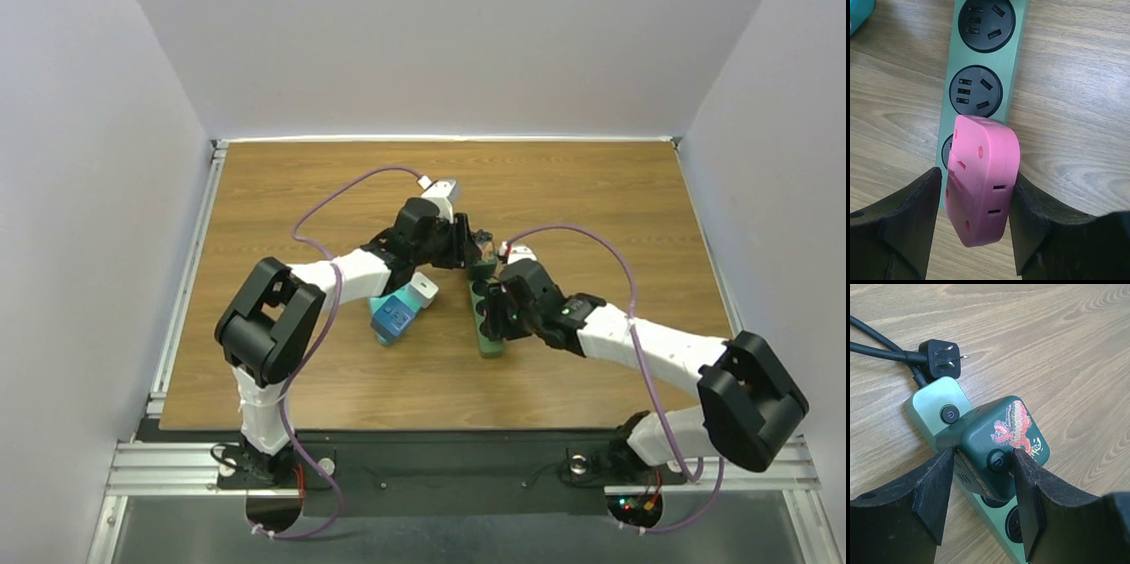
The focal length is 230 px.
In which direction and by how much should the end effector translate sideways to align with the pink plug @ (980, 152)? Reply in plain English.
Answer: 0.5 centimeters to the right or so.
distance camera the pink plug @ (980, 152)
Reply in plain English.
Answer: Looks like 11.3 centimeters.
